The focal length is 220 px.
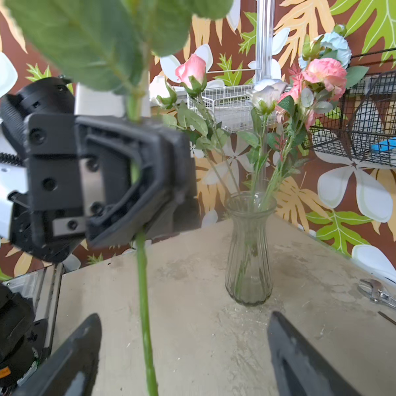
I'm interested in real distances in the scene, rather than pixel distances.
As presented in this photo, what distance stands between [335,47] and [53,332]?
76.5 centimetres

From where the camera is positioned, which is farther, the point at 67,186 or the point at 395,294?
the point at 395,294

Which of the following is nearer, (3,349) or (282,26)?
(3,349)

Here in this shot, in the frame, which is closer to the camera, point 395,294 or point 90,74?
point 90,74

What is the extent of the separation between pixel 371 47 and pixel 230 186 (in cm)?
50.7

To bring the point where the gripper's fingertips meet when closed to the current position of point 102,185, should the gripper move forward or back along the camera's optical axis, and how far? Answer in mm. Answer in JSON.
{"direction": "forward", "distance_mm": 20}

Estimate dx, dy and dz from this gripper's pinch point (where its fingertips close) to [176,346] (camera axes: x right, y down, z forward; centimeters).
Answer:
(-3.6, 21.3, 32.6)

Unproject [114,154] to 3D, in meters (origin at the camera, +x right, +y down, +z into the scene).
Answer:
(-0.042, -0.020, 0.109)

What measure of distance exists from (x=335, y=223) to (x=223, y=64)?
21.36 inches

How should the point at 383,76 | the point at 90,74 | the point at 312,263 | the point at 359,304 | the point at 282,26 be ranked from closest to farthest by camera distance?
the point at 90,74
the point at 383,76
the point at 359,304
the point at 312,263
the point at 282,26

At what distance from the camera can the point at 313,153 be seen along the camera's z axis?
667 millimetres

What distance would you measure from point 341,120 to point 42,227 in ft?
2.072

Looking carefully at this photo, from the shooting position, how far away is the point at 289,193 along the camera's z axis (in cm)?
78.6

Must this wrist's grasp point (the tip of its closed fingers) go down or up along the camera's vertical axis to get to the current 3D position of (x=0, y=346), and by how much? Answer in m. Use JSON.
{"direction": "down", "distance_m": 0.154}

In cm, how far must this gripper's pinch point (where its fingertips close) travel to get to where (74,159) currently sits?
9.7

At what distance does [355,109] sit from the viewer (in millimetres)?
528

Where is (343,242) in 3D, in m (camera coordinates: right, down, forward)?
(0.401, 0.117, 0.647)

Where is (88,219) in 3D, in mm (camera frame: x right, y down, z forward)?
(-57, 10, 113)

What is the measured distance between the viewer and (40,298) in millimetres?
533

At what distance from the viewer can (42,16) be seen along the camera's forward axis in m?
0.074

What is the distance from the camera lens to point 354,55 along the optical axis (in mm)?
510

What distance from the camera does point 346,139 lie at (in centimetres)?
56.4

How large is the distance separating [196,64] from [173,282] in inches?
17.97

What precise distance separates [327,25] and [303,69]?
11.03 inches

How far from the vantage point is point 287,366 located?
0.270 ft

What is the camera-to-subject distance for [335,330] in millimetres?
434

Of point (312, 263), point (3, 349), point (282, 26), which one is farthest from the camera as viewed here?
point (282, 26)
